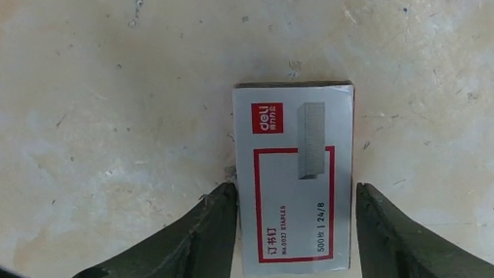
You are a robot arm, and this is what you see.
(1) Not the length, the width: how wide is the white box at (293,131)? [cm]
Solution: Just about 3.8 cm.
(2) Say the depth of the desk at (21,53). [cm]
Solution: Roughly 13.4 cm.
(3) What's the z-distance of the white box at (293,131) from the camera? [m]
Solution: 0.137 m or so.
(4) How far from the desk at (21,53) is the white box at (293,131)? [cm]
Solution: Straight line: 9.0 cm.
